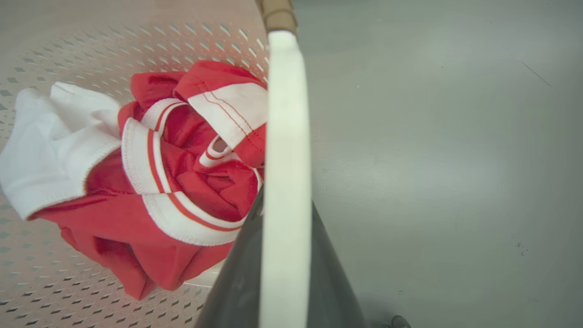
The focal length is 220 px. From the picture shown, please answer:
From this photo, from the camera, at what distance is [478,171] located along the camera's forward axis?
28.4 centimetres

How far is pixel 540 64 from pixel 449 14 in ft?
0.494

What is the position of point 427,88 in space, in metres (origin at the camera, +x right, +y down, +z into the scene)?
(0.185, -0.128, 0.304)

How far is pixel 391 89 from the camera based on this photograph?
0.307 metres

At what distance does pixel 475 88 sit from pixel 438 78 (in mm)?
54

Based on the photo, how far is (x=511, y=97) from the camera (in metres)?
0.301

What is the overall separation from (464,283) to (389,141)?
206 mm

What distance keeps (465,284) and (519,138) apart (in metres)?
0.205

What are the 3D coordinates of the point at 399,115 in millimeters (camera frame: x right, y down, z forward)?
(146, -91, 305)

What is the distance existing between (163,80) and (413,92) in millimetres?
301

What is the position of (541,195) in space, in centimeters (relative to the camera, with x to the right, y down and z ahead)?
(32.4, 1.7, 27.8)

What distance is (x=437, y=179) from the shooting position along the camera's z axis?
288 mm

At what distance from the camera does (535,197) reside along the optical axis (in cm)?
27.8

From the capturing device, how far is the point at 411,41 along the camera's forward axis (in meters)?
0.310

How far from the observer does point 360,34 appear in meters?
0.315

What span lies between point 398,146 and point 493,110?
0.456ft

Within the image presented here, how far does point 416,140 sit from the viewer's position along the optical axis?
0.985 feet

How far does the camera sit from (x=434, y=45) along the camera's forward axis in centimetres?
30.7
